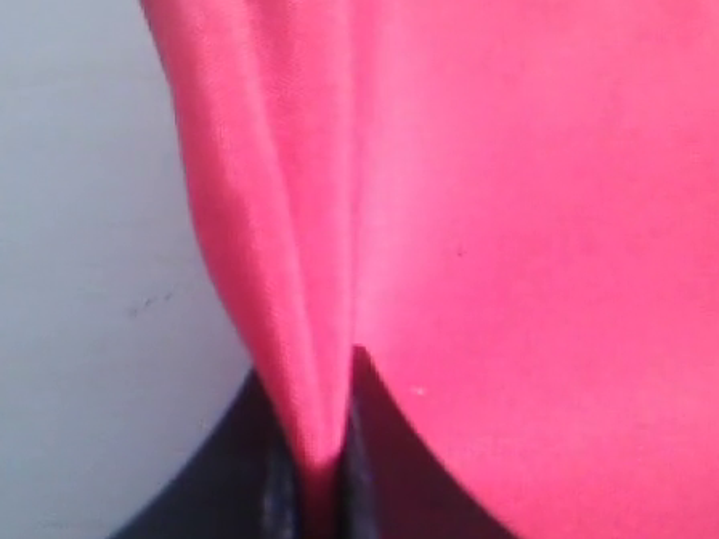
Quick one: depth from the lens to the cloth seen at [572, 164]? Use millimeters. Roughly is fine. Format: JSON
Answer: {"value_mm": 228}
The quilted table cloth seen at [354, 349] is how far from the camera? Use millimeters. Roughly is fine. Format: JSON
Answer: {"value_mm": null}
